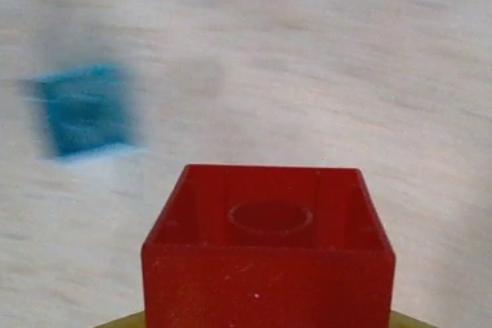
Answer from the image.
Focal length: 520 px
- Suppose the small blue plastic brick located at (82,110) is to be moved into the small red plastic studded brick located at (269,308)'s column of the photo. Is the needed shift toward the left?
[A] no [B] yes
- [A]
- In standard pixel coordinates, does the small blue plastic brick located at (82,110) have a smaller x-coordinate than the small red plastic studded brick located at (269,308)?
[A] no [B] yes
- [B]
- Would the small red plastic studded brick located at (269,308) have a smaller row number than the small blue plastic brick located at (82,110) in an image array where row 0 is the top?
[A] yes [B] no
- [B]
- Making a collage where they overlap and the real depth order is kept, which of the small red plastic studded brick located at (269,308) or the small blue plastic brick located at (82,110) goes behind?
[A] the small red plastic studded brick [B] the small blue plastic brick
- [B]
